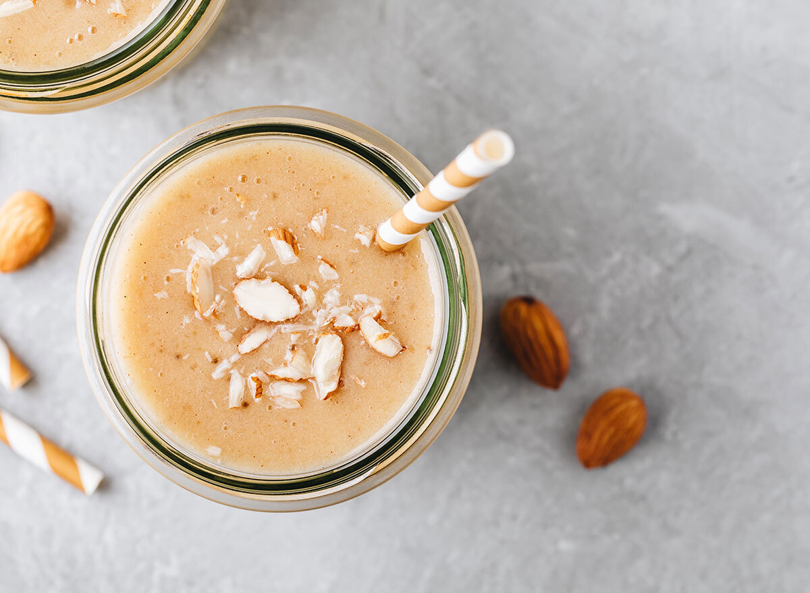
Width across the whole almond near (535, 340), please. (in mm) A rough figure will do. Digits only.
14
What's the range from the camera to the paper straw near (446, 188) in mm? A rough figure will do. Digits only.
161
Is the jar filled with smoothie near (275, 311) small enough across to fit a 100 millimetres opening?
yes
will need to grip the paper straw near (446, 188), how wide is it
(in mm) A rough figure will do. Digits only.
5
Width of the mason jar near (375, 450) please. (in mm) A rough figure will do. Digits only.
87
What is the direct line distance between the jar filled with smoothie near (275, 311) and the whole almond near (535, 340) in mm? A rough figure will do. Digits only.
73
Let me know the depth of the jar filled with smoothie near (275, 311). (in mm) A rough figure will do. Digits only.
193
